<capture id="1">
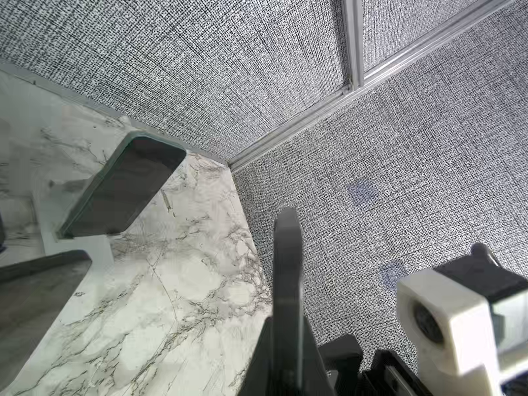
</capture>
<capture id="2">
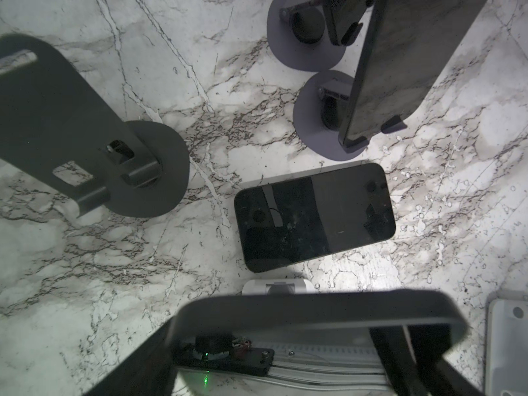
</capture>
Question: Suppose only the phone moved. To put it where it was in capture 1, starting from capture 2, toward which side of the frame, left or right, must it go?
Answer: Left.

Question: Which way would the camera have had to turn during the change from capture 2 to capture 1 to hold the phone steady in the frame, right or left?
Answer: Left.

